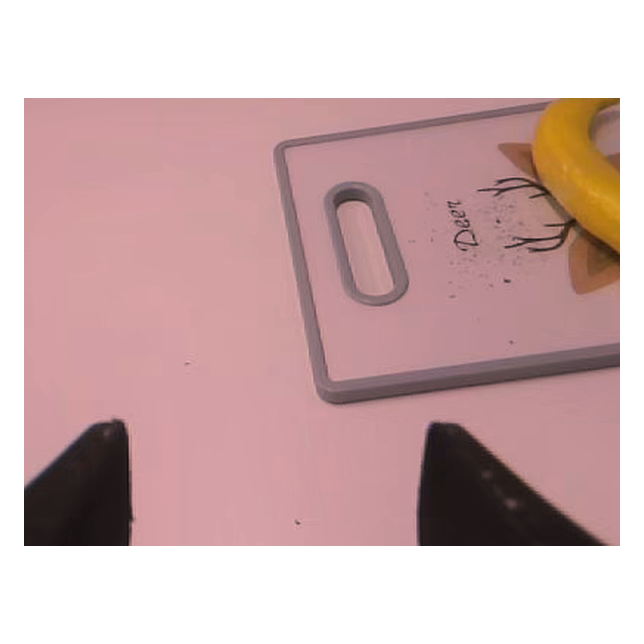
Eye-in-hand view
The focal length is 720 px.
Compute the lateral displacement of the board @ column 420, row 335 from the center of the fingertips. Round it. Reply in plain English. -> Something like 3 inches right.
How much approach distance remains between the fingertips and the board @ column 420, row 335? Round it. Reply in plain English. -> 11 inches forward.
